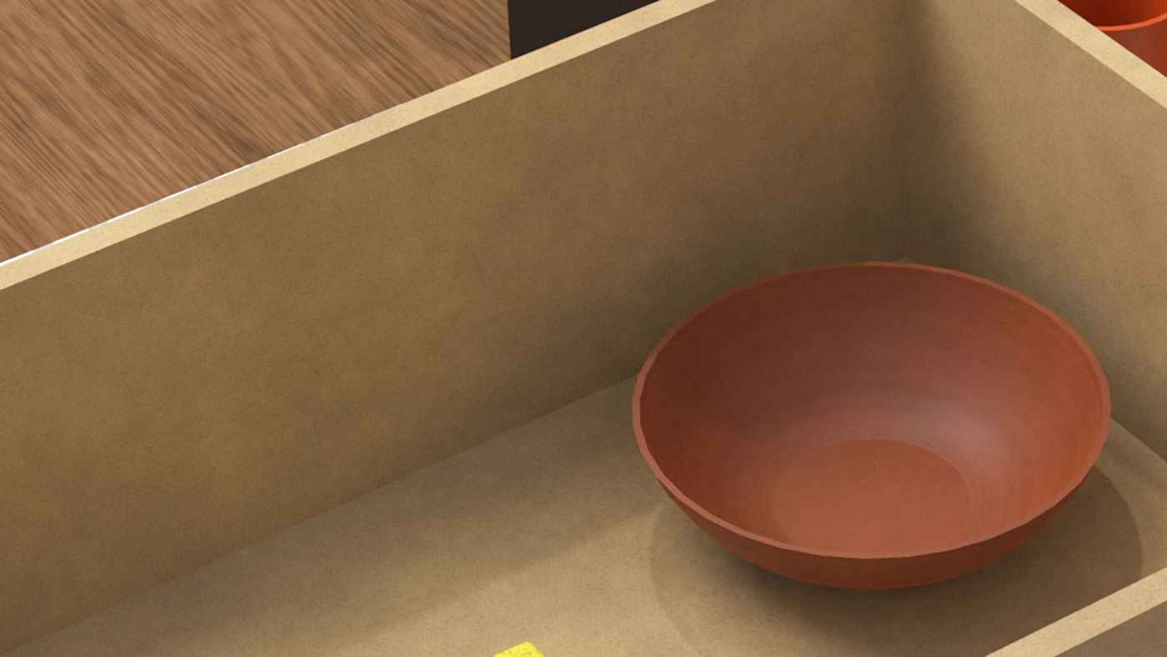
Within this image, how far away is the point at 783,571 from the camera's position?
173.0 centimetres

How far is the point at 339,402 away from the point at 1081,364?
11.55 inches

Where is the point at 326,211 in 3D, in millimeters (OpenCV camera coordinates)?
(-98, -45, 1739)

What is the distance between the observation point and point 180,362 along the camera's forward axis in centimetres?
173.6

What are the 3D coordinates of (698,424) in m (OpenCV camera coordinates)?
(0.046, 0.038, 1.817)

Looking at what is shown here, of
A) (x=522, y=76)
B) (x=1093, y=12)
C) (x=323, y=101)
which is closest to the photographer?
(x=522, y=76)

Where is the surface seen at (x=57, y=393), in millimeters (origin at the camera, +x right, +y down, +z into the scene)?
(-198, 24, 1708)

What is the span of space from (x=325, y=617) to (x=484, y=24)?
5.821 ft

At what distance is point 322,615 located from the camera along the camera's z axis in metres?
1.77

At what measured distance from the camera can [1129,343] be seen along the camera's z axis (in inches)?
71.39

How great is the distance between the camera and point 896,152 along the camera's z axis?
6.248 feet

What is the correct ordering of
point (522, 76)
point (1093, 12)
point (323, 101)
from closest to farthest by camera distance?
point (522, 76) → point (1093, 12) → point (323, 101)

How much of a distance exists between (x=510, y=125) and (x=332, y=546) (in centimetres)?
18.3

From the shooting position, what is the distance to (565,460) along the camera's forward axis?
1.84m

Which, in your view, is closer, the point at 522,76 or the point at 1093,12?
the point at 522,76

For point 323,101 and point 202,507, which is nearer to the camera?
point 202,507

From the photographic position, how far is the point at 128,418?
1.74m

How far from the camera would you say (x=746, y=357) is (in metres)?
1.84

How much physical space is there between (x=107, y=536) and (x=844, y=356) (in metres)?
0.31

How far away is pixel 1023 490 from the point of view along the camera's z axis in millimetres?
1793

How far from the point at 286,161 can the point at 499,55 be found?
1756mm

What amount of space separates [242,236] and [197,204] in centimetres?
2.5

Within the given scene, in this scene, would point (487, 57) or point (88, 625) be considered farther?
point (487, 57)
